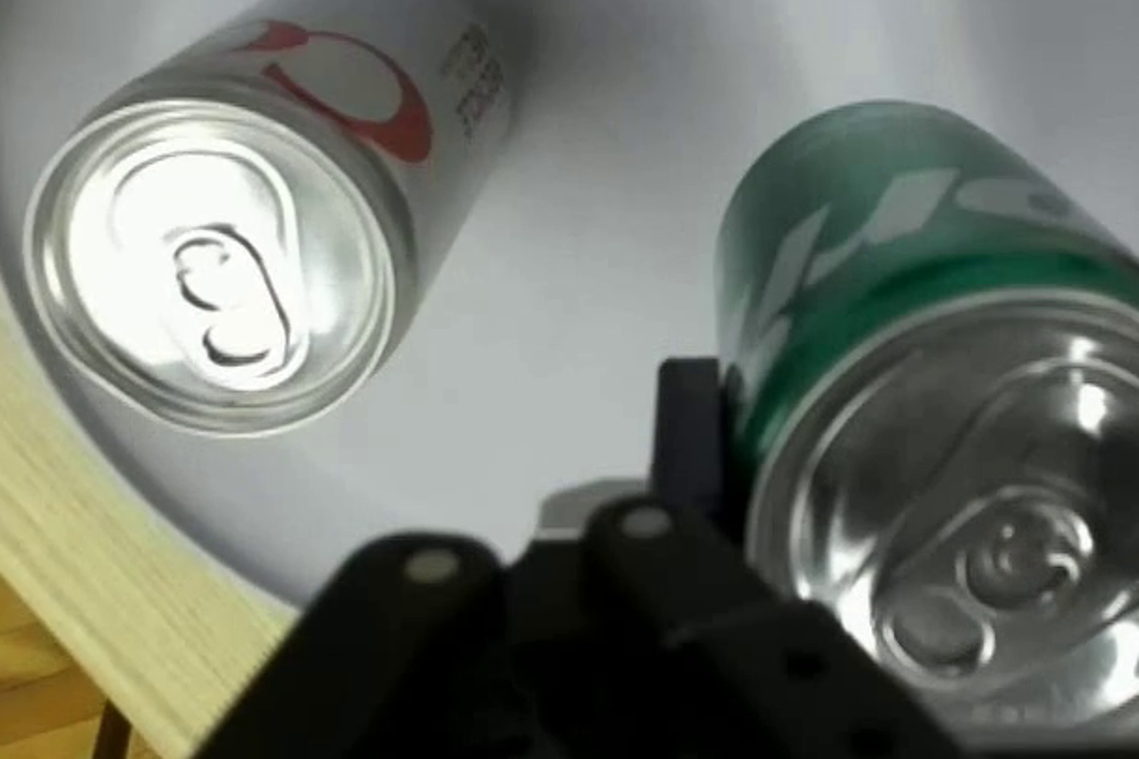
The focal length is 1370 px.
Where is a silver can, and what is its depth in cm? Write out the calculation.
Location: (253, 199)
Edge pixels: (155, 69), (408, 322)
Size in pixels = sqrt((408 - 155)^2 + (322 - 69)^2) = 358 px
True size ≈ 5.1 cm
Distance = focal length * true size / size in pixels = 1370 * 5.1 / 358 = 19.5 cm
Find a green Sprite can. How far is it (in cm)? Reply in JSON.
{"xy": [1009, 445], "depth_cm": 13.7}
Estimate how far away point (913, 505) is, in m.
0.14
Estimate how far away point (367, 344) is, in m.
0.21
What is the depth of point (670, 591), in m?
0.11
